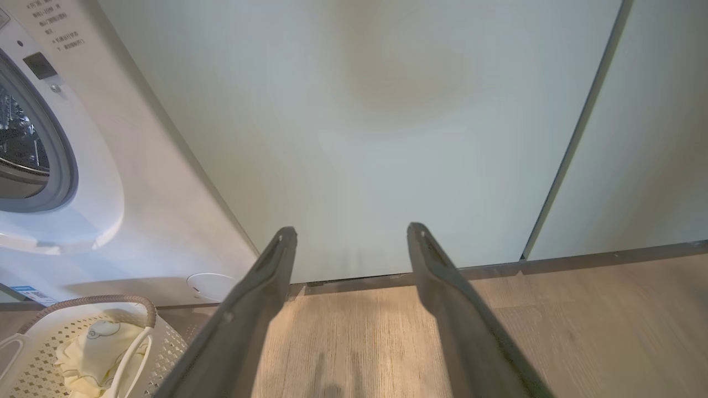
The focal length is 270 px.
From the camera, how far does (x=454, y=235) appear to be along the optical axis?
0.40 m

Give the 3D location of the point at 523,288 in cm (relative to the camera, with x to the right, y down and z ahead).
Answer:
(31.7, 16.7, 50.3)

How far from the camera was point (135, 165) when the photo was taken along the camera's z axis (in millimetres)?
301

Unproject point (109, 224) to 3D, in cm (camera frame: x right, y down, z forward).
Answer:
(-36.3, 3.6, 38.5)

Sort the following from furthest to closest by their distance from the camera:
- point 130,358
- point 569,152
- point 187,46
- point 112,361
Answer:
point 112,361 → point 130,358 → point 569,152 → point 187,46

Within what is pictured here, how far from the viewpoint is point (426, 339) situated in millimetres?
464

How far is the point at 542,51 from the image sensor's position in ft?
0.76

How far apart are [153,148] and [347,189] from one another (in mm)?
219

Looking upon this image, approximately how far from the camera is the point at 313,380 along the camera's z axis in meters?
0.45

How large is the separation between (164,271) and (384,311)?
40.1 cm

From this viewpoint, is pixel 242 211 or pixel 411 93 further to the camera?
pixel 242 211

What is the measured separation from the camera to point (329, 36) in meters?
0.22

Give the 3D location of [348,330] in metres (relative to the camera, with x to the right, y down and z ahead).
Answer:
(-0.012, 0.240, 0.495)

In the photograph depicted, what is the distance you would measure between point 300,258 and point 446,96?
0.32m

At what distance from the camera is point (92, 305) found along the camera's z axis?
0.46 metres

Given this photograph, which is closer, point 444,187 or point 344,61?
point 344,61

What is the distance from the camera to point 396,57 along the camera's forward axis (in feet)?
0.76

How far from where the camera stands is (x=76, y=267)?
454 mm

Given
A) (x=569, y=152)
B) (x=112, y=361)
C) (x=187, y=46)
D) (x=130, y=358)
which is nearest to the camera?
(x=187, y=46)

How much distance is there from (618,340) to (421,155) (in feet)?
1.51

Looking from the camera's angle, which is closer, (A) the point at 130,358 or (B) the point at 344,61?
(B) the point at 344,61

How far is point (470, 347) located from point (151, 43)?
0.989ft

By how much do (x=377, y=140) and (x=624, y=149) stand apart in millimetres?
289
